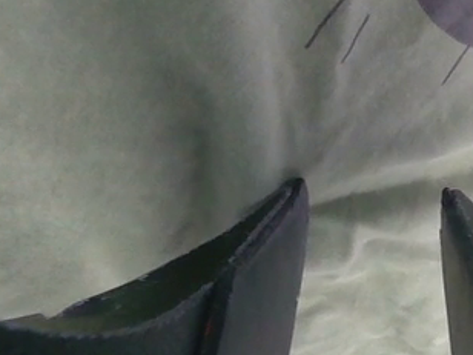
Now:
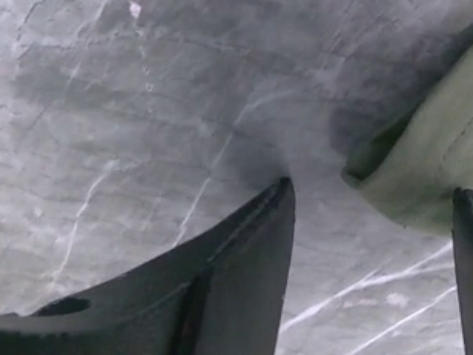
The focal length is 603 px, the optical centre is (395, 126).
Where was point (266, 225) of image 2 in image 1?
on the gripper
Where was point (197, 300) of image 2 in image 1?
on the gripper
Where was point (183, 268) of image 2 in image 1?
on the gripper
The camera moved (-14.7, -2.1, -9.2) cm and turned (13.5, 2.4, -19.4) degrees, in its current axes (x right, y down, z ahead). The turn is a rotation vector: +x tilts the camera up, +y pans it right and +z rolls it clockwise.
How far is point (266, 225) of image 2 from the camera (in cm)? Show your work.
Same point in image 1: it moves with the camera, so can't triangulate
Depth: about 11.8 cm
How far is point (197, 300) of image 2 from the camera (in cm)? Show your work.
Same point in image 1: it moves with the camera, so can't triangulate
Depth: about 8.1 cm
